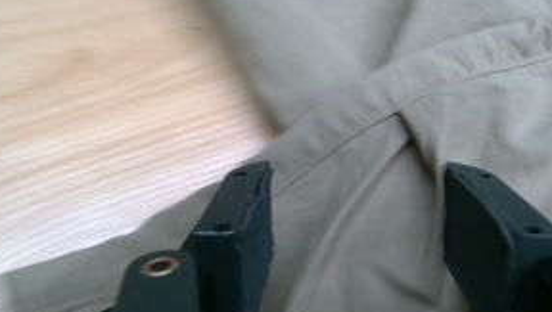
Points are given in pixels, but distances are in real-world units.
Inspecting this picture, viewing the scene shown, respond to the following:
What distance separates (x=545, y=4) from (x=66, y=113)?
0.603 ft

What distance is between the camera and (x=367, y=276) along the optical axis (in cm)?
9.7

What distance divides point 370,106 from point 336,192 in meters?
0.032

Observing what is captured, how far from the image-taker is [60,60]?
15.0 centimetres

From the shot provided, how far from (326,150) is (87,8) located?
110 mm

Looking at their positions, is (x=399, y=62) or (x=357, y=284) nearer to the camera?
(x=357, y=284)

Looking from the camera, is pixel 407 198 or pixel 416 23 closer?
pixel 407 198

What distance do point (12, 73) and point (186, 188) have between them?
0.236 feet

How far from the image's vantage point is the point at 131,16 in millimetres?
164

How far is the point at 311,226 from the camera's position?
0.104 meters

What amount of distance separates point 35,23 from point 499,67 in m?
0.167

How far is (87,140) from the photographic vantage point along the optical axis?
135 mm

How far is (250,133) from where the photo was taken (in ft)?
0.457

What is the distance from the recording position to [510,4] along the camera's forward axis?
16.0 centimetres

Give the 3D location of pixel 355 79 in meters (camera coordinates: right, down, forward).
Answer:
(0.027, -0.025, 0.138)

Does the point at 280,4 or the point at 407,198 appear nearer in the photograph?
the point at 407,198

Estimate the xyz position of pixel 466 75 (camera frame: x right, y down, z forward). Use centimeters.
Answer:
(6.7, -2.8, 14.1)

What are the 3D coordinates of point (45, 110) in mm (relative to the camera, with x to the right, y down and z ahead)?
(-73, -14, 140)

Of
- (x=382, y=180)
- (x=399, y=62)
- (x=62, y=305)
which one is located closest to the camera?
(x=62, y=305)

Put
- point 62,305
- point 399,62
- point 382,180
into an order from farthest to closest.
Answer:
point 399,62 > point 382,180 > point 62,305

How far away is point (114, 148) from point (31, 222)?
30 mm

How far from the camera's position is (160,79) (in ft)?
0.490

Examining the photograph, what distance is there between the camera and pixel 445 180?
9.5 centimetres
